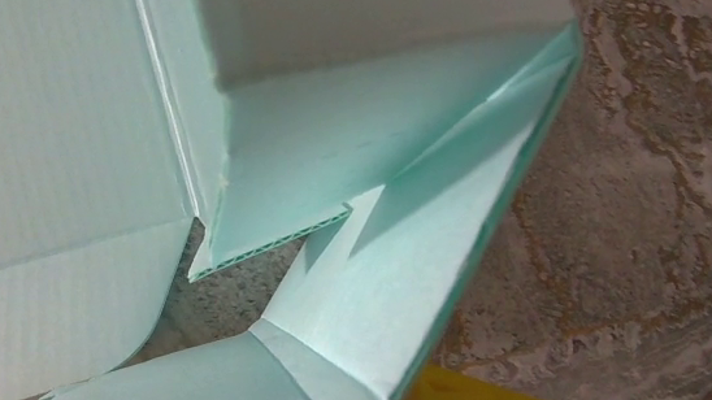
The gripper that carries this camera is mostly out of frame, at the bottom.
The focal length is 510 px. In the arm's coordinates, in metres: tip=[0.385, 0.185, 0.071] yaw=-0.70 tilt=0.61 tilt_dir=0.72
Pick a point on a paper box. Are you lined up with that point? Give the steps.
Paper box: pixel (273, 62)
Spot straight below the gripper: (325, 388)
Error right in the image ≈ -0.010 m
Error up in the image ≈ 0.038 m
Image right, in the arm's axes = (cos(yaw), sin(yaw)) = (cos(-0.70), sin(-0.70)) = (0.765, -0.644)
Image up, in the arm's axes = (-sin(yaw), cos(yaw)) = (0.644, 0.765)
Move = error right × image right + error up × image up = -0.010 × (0.765, -0.644) + 0.038 × (0.644, 0.765) = (0.017, 0.036) m
Target = tip + move = (0.385, 0.185) + (0.017, 0.036) = (0.402, 0.221) m
Distance to move = √(0.017² + 0.036²) = 0.040 m
Lined up (within 0.02 m)? 0.040 ≥ 0.02, so no
